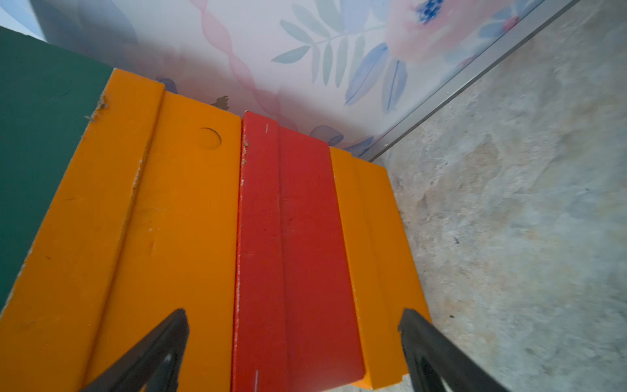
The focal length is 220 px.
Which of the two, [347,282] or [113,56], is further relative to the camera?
[113,56]

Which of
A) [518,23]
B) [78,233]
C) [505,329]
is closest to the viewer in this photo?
[78,233]

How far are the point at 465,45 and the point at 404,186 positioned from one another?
17.3 centimetres

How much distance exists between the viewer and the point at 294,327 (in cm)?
17.9

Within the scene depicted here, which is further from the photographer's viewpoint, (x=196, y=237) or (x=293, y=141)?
(x=293, y=141)

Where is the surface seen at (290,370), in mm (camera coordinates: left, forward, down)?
(7, 164, 121)

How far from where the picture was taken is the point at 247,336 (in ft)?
0.521

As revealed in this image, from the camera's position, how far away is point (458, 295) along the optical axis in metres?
0.242

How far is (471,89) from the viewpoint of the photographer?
0.865 ft

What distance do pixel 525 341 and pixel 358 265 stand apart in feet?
0.494

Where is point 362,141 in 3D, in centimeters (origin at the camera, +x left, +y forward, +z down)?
(-11.5, 40.3, -9.4)

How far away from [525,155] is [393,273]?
0.555 ft

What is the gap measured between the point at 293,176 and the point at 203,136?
9.6cm

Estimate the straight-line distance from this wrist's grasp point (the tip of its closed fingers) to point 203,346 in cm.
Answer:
9.5

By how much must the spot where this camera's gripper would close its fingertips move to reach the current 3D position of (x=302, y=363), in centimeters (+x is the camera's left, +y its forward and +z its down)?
(-0.2, 7.6, 7.0)

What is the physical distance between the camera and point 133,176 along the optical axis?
16.5 cm

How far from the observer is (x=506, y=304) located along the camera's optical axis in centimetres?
20.7

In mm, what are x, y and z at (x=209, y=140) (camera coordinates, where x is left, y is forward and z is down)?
(88, 214, -50)

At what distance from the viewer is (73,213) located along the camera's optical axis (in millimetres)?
140

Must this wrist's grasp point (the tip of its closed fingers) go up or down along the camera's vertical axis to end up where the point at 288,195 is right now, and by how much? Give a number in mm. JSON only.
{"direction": "up", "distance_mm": 51}

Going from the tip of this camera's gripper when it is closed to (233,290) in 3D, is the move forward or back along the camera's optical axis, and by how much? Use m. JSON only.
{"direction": "forward", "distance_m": 0.076}

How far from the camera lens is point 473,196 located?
245 mm

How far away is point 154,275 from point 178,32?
237 millimetres

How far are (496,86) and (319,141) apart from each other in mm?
202

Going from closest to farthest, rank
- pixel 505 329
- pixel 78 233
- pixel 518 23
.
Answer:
1. pixel 78 233
2. pixel 505 329
3. pixel 518 23

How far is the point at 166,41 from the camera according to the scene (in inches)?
9.73

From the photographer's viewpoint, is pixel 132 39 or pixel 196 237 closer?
pixel 196 237
